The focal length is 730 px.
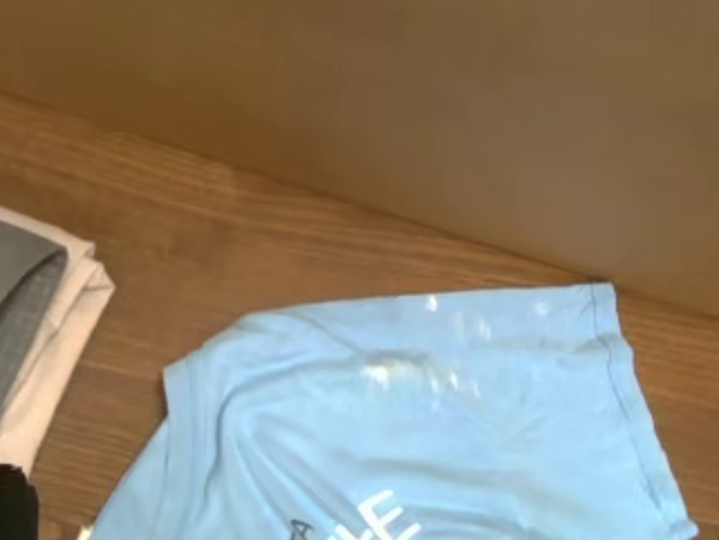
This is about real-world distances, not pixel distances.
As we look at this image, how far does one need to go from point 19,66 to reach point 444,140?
0.908 feet

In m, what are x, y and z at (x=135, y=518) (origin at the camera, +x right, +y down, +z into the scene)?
(-0.123, 0.137, 0.409)

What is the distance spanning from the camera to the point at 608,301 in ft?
1.769

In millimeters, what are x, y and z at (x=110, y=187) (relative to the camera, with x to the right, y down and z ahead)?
(-166, -56, 492)

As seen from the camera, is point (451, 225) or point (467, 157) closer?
point (467, 157)

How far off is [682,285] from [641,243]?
6.7 cm

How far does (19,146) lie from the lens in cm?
49.0

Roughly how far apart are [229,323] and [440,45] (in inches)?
8.65

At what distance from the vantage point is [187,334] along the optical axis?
46.1cm

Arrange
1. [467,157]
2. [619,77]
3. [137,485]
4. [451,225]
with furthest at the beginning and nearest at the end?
[451,225] → [467,157] → [137,485] → [619,77]

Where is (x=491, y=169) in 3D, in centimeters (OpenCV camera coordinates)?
(8.3, -6.3, 45.2)

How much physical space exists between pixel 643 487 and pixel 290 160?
1.073ft

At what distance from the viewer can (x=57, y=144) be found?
49.7cm

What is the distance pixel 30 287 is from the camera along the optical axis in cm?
38.6

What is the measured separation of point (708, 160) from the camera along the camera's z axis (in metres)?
0.397

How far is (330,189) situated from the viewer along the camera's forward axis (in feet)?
1.709

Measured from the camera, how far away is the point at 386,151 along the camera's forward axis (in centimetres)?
46.1

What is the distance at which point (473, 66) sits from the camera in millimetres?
372

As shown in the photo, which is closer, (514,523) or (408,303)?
(514,523)

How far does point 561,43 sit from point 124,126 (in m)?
0.308

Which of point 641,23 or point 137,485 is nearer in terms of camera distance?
point 641,23

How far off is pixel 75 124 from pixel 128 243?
0.099 meters

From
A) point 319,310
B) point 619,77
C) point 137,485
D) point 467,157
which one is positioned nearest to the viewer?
point 619,77
